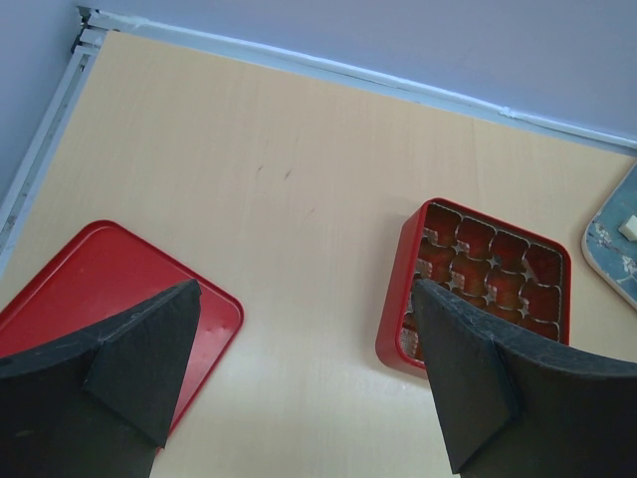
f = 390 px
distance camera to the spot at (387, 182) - 494 mm
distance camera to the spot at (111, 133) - 442 mm
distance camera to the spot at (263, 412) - 370 mm
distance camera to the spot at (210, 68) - 502 mm
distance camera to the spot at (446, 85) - 569 mm
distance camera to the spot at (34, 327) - 357 mm
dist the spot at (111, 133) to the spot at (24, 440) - 453 mm
